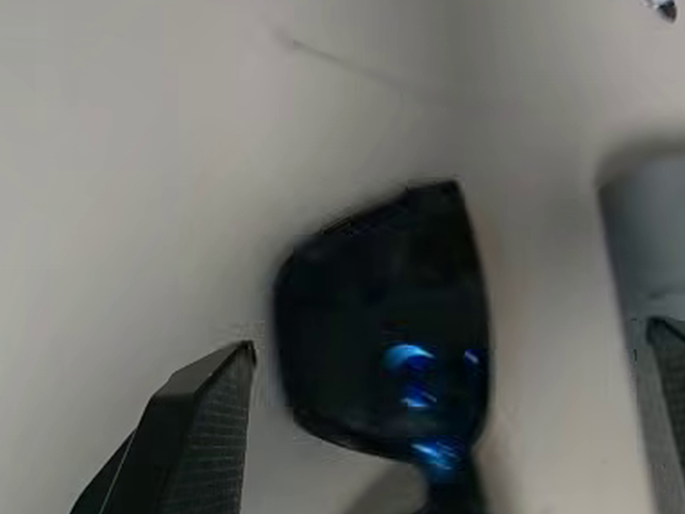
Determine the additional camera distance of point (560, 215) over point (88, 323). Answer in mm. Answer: 27
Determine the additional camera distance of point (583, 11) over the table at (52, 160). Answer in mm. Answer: 29
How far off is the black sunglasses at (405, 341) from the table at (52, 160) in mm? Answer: 95
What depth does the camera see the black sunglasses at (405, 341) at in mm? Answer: 176
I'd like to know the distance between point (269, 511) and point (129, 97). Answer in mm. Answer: 107
